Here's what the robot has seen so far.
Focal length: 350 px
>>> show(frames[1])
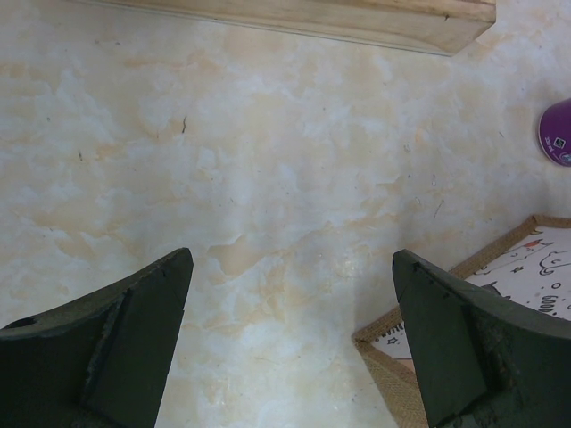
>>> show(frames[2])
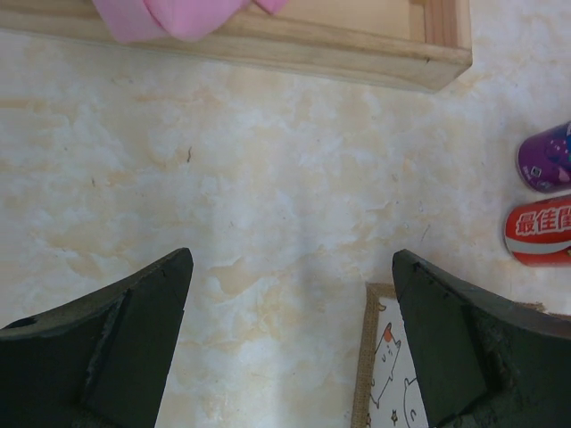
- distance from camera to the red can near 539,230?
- 31.7 cm
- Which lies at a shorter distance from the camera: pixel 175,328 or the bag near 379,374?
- pixel 175,328
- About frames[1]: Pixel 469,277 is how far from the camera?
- 31.2 cm
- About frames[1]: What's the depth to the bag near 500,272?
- 28.9 cm
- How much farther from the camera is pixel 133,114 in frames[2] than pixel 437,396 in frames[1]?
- 18.8 cm
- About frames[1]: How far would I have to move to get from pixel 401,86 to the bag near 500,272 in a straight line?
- 18.3 cm
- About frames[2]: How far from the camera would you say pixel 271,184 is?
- 30.8 cm
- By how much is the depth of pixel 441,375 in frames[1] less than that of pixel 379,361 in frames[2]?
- 19.3 cm
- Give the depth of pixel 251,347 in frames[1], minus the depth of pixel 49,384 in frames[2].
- 19.9 cm
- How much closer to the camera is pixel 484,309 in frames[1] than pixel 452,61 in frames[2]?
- 22.6 cm
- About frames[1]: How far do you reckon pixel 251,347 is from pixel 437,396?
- 18.7 cm
